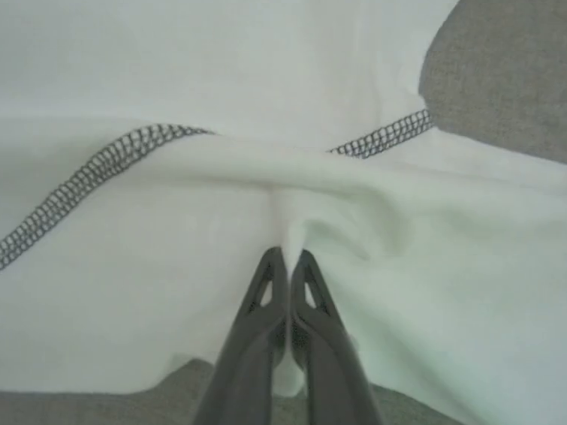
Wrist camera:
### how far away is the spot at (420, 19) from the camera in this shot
13.3 cm

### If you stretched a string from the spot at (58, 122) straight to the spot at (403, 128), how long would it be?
11.5 cm

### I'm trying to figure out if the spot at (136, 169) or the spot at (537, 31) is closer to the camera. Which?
The spot at (136, 169)

